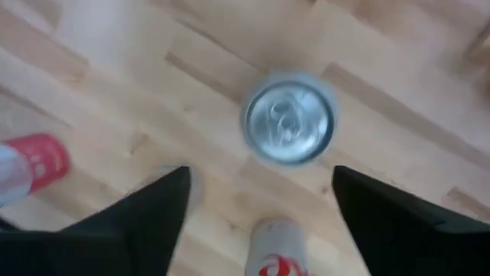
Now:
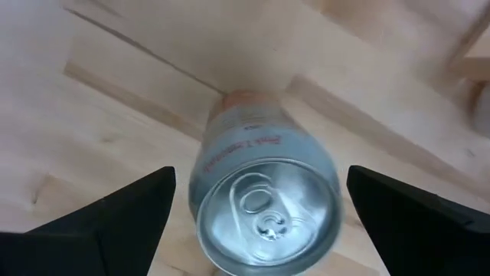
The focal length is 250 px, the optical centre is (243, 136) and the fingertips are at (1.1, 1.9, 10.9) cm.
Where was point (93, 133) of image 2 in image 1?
[178, 103]
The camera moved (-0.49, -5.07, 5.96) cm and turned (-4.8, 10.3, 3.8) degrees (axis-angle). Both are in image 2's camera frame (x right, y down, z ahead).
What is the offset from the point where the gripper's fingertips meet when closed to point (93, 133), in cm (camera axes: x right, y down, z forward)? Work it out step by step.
Same point in image 1: (178, 103)
Lens distortion: small
Corrected for the turn = (178, 103) rotated by (4.8, -10.3, -3.8) degrees = (123, 85)
Parallax in y = 85 - 133 = -48 px
Pixels from centre = 85 - 136 = -51 px
Depth = (focal length * move down - pixels from centre * move ahead) / parallax = (250 * (-5.07) - (-51) * 5.96) / (-48) = (-1267.5 - (-303.96)) / (-48) = -963.54 / (-48) = 20.1 cm
Right of the camera ~ -12.2 cm
Down from the camera ~ -0.3 cm
Offset = (right, down, depth) - fingertips = (-12.2, -0.3, 20.1) - (1.1, 1.9, 10.9) = (-13.3, -2.2, 9.2) cm
If I closed now, would that point be between the fingertips? no
